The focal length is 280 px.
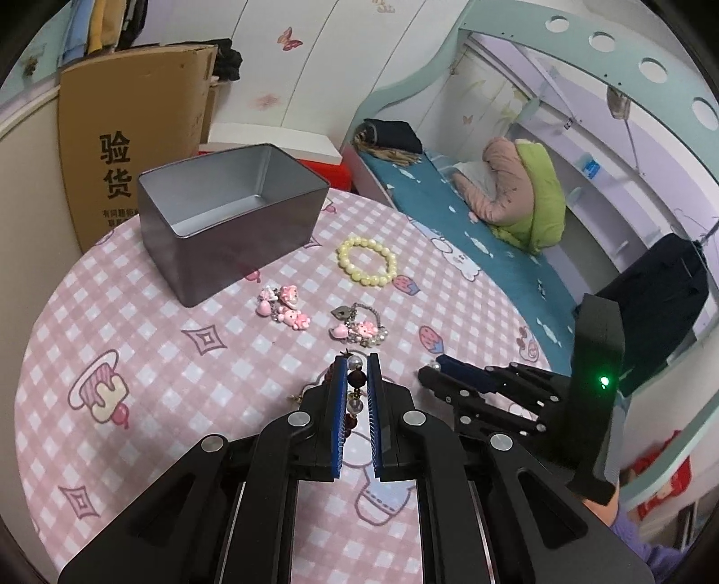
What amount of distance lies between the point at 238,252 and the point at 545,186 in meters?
1.621

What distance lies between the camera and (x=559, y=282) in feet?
4.614

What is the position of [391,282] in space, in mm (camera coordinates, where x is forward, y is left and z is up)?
(289, -38, 17)

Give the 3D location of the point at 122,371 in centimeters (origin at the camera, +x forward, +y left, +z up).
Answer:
(13.2, 15.5, -4.8)

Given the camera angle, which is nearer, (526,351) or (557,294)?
(526,351)

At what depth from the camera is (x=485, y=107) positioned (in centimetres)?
142.2

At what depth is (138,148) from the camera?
19.83 inches

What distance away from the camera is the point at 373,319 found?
248 millimetres

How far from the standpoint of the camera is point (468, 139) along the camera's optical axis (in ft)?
5.384

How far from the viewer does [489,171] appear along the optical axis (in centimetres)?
135.9

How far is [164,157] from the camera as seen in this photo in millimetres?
573

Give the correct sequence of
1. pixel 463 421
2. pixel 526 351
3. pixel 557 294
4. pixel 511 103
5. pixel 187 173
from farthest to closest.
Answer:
pixel 511 103 → pixel 557 294 → pixel 526 351 → pixel 187 173 → pixel 463 421

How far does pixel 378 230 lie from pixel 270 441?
30.5cm

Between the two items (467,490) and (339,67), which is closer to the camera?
(467,490)

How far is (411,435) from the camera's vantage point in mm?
71

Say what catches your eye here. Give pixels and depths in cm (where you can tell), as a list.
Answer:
- tall cardboard box (134, 148)
- bed (469, 217): 131.7 cm
- open grey metal tin (229, 215)

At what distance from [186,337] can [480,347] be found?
283 mm

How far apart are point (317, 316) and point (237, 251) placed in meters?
0.083
